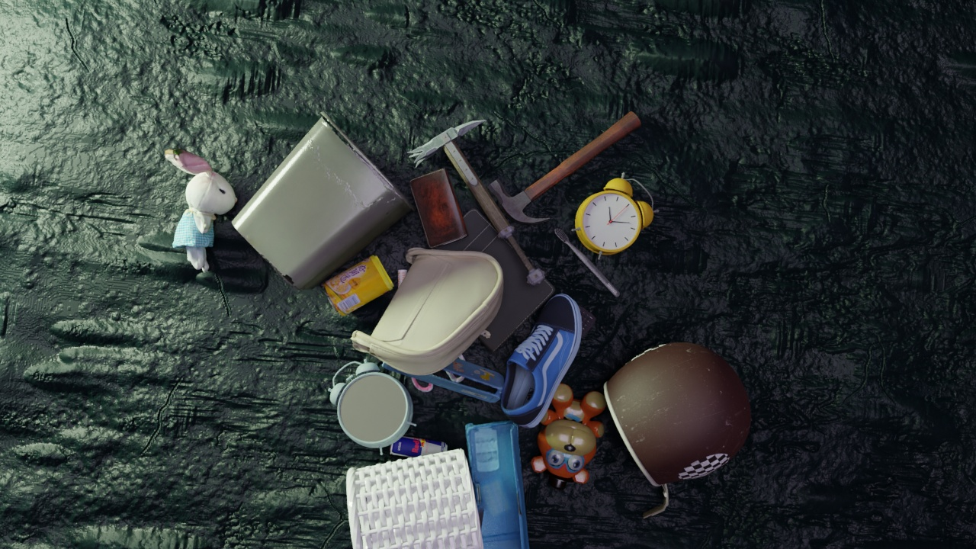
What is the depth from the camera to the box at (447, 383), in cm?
117.7
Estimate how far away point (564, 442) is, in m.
1.15
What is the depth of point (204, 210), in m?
1.10
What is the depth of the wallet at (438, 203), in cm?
119.2
